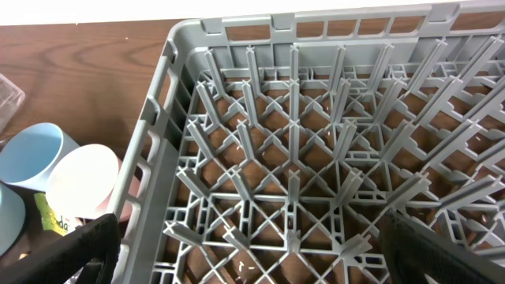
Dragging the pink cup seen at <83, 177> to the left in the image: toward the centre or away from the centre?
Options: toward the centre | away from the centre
away from the centre
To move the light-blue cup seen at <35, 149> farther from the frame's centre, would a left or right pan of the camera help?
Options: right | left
right
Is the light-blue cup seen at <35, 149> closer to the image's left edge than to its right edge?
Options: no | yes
yes
